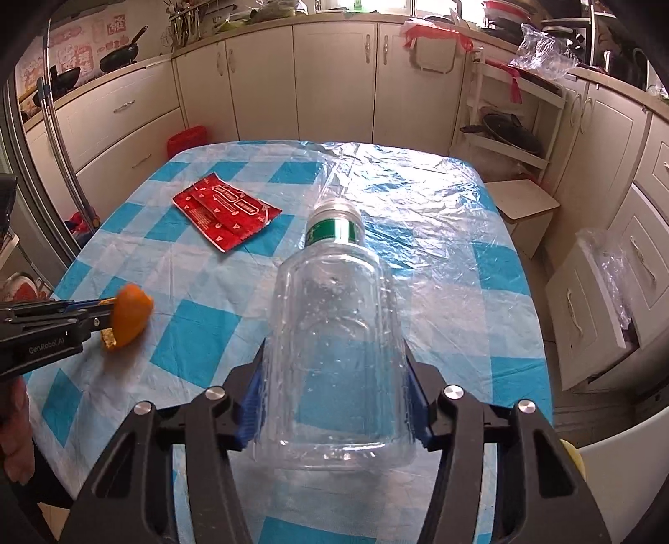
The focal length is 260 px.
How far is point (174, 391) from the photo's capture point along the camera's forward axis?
127 mm

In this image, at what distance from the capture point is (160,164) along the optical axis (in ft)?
3.563

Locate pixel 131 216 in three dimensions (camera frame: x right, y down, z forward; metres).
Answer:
(-0.269, -0.085, 0.254)

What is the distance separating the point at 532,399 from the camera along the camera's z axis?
4.50 inches

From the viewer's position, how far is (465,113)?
0.824 meters

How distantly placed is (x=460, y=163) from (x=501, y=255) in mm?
191

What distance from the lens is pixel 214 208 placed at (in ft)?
0.801

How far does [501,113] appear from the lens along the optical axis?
0.710m

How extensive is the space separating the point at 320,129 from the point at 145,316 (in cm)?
121.7

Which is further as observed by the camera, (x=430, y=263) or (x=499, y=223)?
(x=499, y=223)

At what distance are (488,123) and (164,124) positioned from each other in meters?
1.582

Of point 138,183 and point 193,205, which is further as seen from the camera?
point 138,183

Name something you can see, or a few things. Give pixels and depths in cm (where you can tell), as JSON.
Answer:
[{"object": "table", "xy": [439, 218], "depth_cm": 22.9}, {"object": "clear plastic bottle", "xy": [335, 343]}, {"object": "small stool", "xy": [523, 201], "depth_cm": 58.2}]

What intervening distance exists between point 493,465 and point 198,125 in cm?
170.0

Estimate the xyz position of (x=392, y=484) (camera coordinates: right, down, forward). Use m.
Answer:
(0.029, 0.101, 0.096)

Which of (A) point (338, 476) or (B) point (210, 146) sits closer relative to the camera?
(A) point (338, 476)

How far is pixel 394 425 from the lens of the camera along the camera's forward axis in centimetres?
8.0

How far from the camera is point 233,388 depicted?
8.2 centimetres
